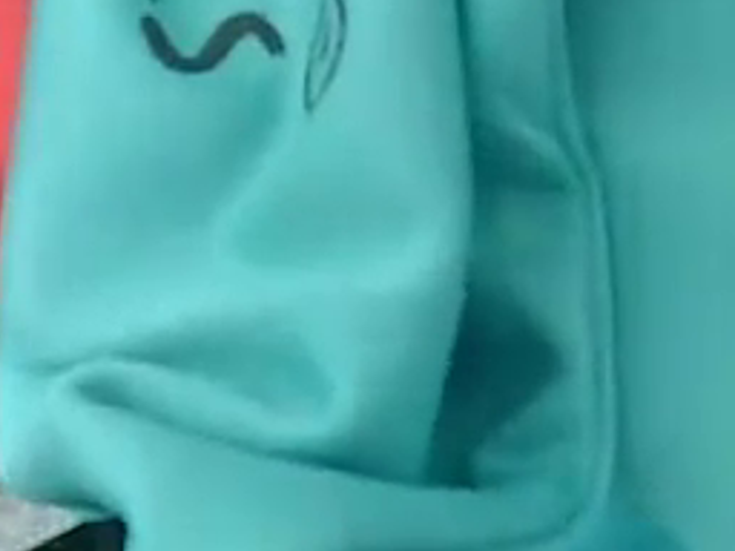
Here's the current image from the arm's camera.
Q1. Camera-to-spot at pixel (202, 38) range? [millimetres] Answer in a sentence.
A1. Looking through the camera, the spot at pixel (202, 38) is about 119 mm away.

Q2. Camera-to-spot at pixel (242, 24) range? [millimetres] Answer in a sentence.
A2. Looking through the camera, the spot at pixel (242, 24) is about 120 mm away.

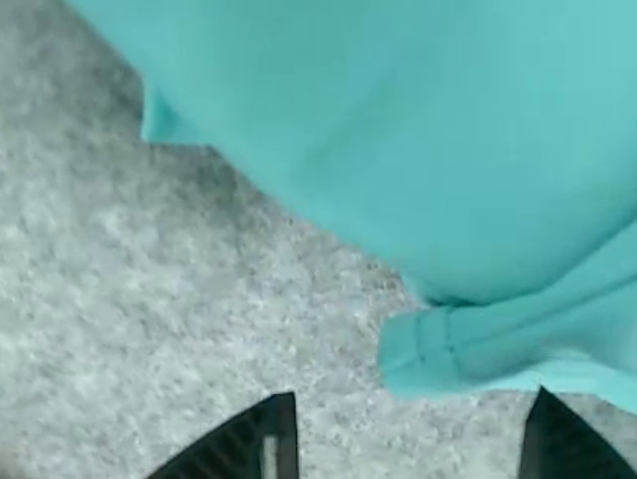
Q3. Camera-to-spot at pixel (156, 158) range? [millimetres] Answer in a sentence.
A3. Looking through the camera, the spot at pixel (156, 158) is about 144 mm away.

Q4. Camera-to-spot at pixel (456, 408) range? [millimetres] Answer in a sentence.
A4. Looking through the camera, the spot at pixel (456, 408) is about 175 mm away.

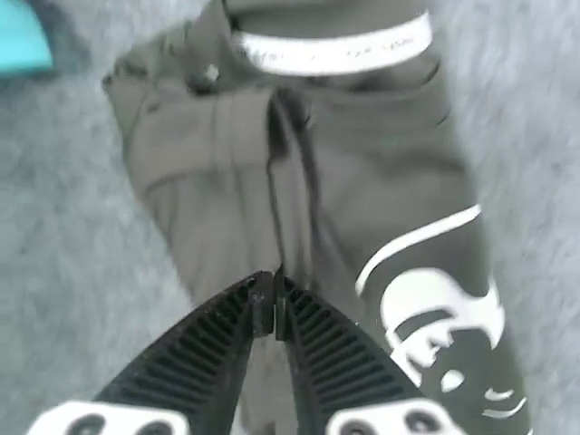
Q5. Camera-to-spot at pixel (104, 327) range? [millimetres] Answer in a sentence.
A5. Looking through the camera, the spot at pixel (104, 327) is about 190 mm away.

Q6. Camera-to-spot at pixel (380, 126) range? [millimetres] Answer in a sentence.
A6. Looking through the camera, the spot at pixel (380, 126) is about 159 mm away.

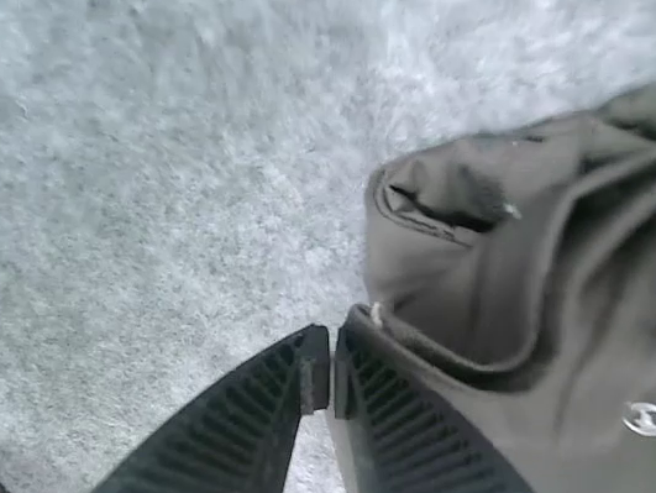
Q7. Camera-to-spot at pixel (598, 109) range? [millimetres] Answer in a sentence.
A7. Looking through the camera, the spot at pixel (598, 109) is about 130 mm away.

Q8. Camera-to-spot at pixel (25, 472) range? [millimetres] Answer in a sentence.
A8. Looking through the camera, the spot at pixel (25, 472) is about 241 mm away.

